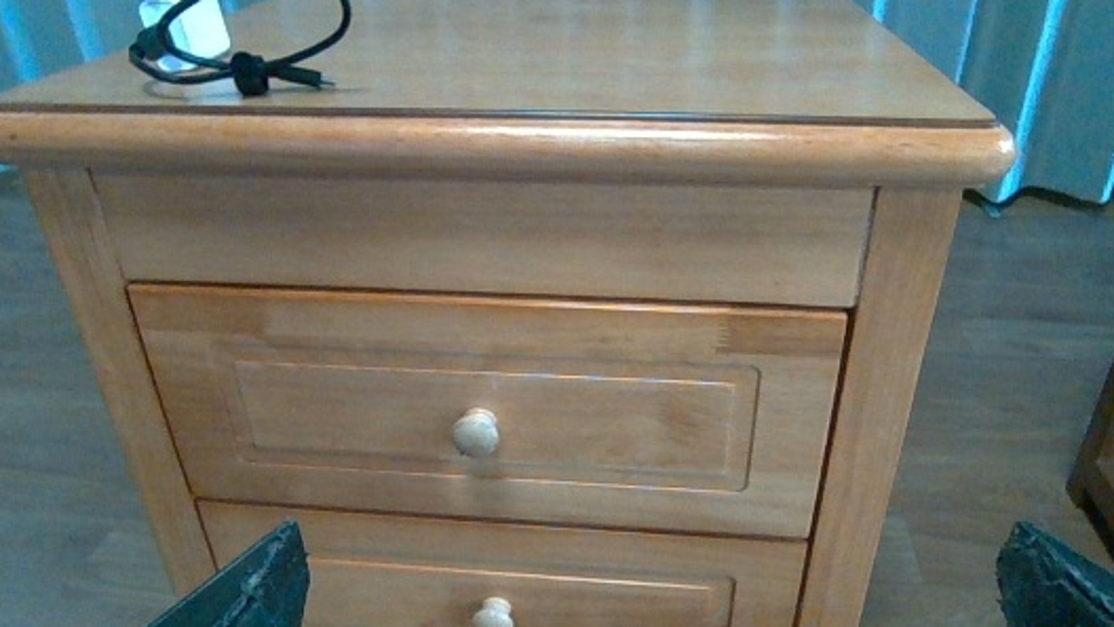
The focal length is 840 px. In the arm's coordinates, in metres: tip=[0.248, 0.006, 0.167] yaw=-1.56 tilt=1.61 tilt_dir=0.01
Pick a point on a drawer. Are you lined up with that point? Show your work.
Drawer: at (631, 416)
Going straight down, the gripper lands: below the image
Gap right in the image ≈ 0.019 m
Gap up in the image ≈ 0.299 m
Image right, in the arm's axes = (cos(yaw), sin(yaw)) = (cos(-1.56), sin(-1.56)) = (0.011, -1.000)
Image up, in the arm's axes = (-sin(yaw), cos(yaw)) = (1.000, 0.011)
Move = gap right × image right + gap up × image up = 0.019 × (0.011, -1.000) + 0.299 × (1.000, 0.011) = (0.299, -0.016) m
Goal = tip + move = (0.248, 0.006) + (0.299, -0.016) = (0.547, -0.010) m
Length of the move = √(0.299² + (-0.016)²) = 0.299 m
Lined up (within 0.02 m)? 0.299 ≥ 0.02, so no
